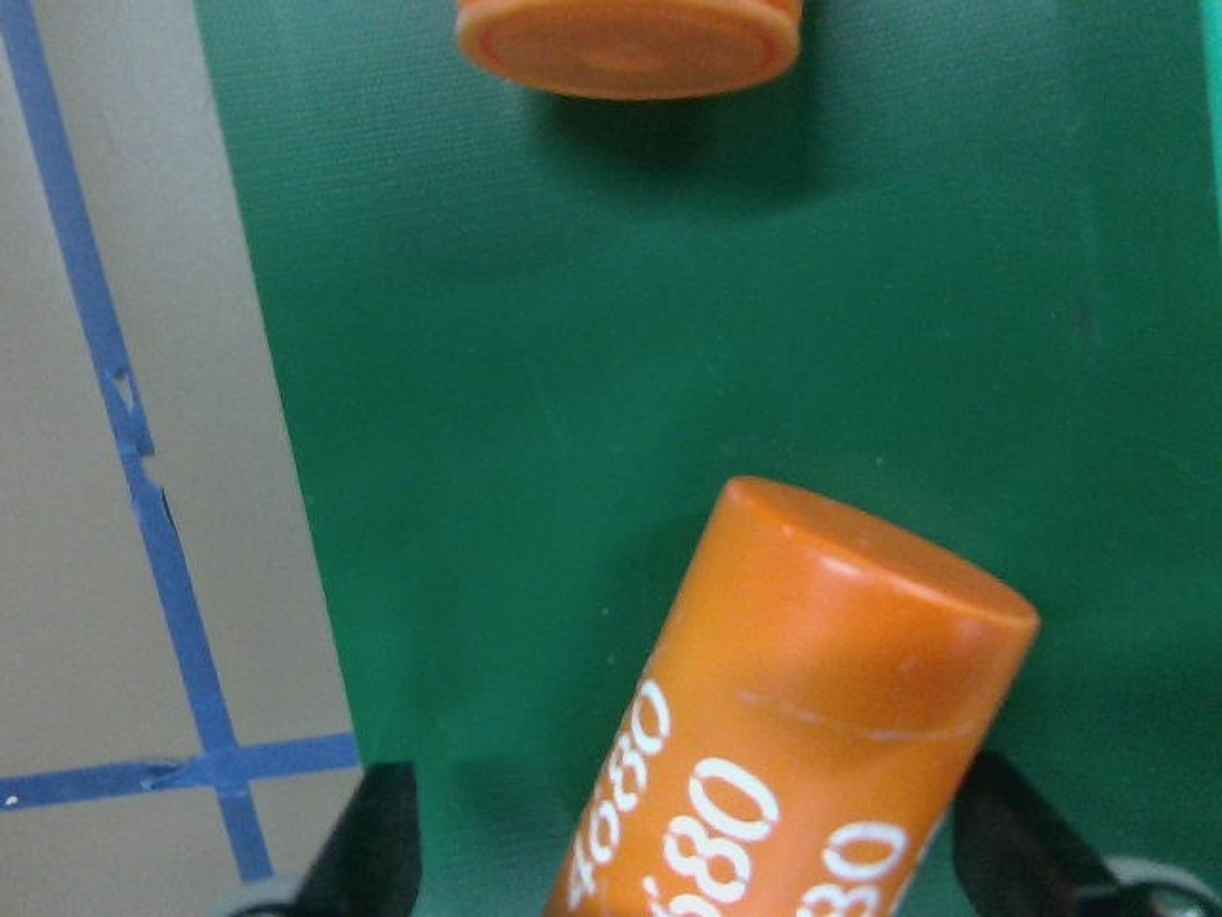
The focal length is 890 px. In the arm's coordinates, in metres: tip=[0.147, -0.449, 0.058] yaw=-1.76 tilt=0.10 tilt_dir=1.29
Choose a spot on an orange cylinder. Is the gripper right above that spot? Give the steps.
Orange cylinder: pixel (833, 667)
Spot straight below the gripper: (680, 778)
Error right in the picture ≈ 0.021 m
Error up in the picture ≈ 0.036 m
Picture right, in the arm's axes = (cos(yaw), sin(yaw)) = (cos(-1.76), sin(-1.76)) = (-0.188, -0.982)
Picture up, in the arm's axes = (-sin(yaw), cos(yaw)) = (0.982, -0.188)
Move = error right × picture right + error up × picture up = 0.021 × (-0.188, -0.982) + 0.036 × (0.982, -0.188) = (0.031, -0.027) m
Goal = tip + move = (0.147, -0.449) + (0.031, -0.027) = (0.178, -0.476) m
Length of the move = √(0.031² + (-0.027)²) = 0.041 m
Lined up (within 0.02 m)? 0.041 ≥ 0.02, so no
